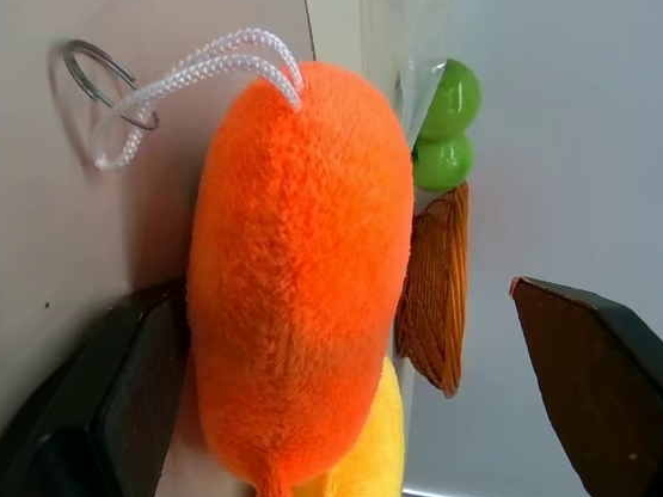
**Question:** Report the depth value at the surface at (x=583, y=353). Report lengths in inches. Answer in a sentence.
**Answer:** The depth of the surface at (x=583, y=353) is 3.1 inches.

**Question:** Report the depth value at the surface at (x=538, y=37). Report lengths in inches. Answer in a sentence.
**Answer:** The depth of the surface at (x=538, y=37) is 21.7 inches.

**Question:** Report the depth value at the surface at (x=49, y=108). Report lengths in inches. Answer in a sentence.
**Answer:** The depth of the surface at (x=49, y=108) is 2.7 inches.

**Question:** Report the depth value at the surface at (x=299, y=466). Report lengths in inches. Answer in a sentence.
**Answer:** The depth of the surface at (x=299, y=466) is 3.7 inches.

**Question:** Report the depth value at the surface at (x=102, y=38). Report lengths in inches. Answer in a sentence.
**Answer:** The depth of the surface at (x=102, y=38) is 3.1 inches.

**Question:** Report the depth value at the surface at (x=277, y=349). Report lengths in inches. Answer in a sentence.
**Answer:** The depth of the surface at (x=277, y=349) is 3.2 inches.

